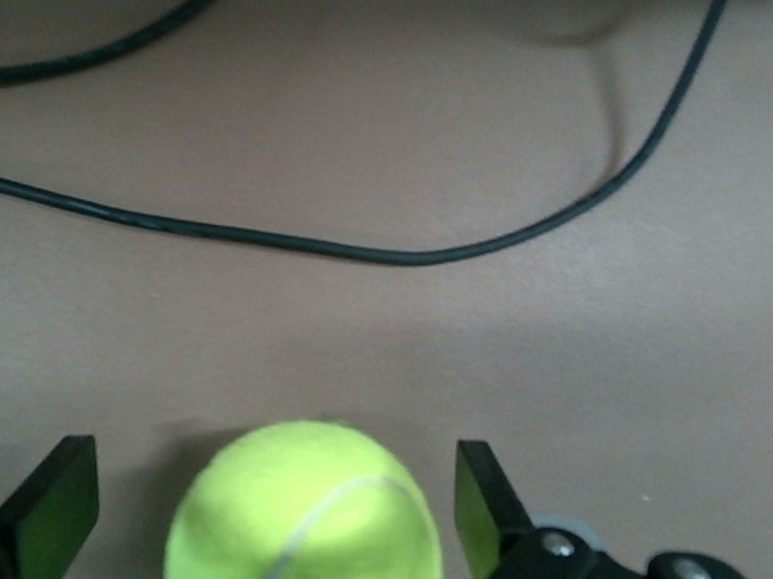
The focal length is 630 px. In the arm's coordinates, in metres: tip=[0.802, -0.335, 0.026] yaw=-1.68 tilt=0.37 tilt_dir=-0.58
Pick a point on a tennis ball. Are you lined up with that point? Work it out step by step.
Tennis ball: at (305, 521)
Where the gripper would land: (282, 455)
Offset right in the image ≈ 0.002 m
Offset up in the image ≈ -0.012 m
Image right, in the arm's axes = (cos(yaw), sin(yaw)) = (cos(-1.68), sin(-1.68)) = (-0.109, -0.994)
Image up, in the arm's axes = (-sin(yaw), cos(yaw)) = (0.994, -0.109)
Move = offset right · image right + offset up · image up = 0.002 · (-0.109, -0.994) + (-0.012) · (0.994, -0.109) = (-0.012, -0.001) m
New position = tip + move = (0.802, -0.335) + (-0.012, -0.001) = (0.790, -0.336) m
Length of the move = √((-0.012)² + (-0.001)²) = 0.012 m
Lined up (within 0.02 m)? 0.012 < 0.02, so yes
